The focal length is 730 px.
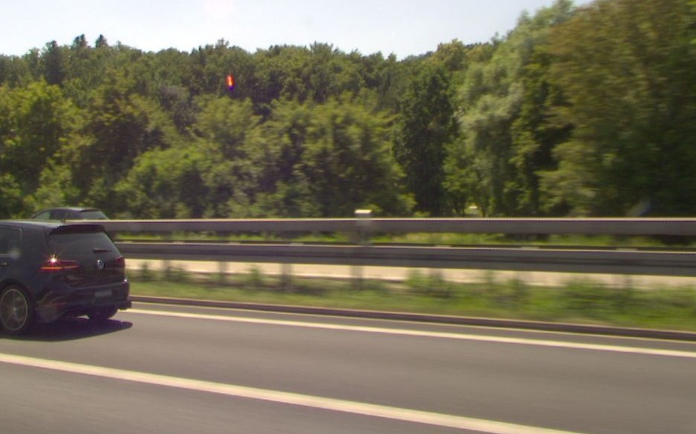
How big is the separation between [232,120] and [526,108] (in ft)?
59.4

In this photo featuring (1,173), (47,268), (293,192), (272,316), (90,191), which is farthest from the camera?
(1,173)

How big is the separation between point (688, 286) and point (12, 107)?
40607mm

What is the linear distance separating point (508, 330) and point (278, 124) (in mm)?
23809

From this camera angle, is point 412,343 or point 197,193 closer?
point 412,343

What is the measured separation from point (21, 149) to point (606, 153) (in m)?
31.7

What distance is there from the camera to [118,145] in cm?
3764

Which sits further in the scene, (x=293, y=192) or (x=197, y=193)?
(x=197, y=193)

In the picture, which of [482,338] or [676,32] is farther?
[676,32]

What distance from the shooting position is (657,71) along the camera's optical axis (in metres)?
27.3

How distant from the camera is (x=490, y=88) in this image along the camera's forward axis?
2024 inches

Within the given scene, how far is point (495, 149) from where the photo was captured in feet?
163

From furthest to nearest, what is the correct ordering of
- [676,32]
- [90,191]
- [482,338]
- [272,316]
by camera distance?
1. [90,191]
2. [676,32]
3. [272,316]
4. [482,338]

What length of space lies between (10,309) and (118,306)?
1.70 m

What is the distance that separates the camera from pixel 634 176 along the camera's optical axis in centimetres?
2640

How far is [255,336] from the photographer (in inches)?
363

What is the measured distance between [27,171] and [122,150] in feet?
26.8

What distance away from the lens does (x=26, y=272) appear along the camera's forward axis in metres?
8.69

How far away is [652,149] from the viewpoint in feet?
85.2

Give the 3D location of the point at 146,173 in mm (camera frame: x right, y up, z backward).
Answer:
(-10001, 2040, -35162)

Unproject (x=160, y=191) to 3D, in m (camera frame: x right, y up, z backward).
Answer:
(-9.12, 1.21, -34.53)

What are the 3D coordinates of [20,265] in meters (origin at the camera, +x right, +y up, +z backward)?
(-4.15, -0.60, -8.77)

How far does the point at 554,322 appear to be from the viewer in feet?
33.2
